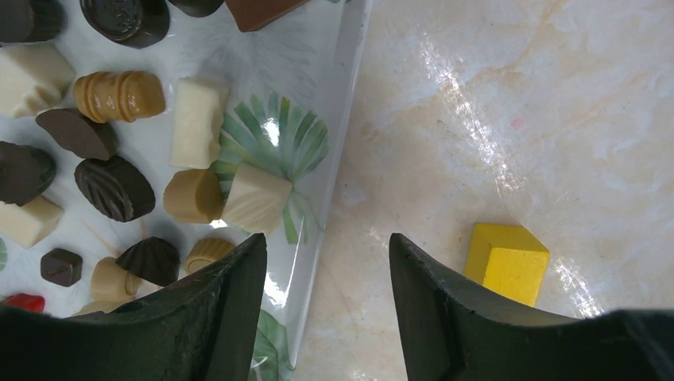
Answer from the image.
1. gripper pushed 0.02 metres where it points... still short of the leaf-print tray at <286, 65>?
yep
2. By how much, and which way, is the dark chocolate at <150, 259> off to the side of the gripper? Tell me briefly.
Something like 0.085 metres left.
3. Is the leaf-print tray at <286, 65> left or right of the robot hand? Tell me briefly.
left
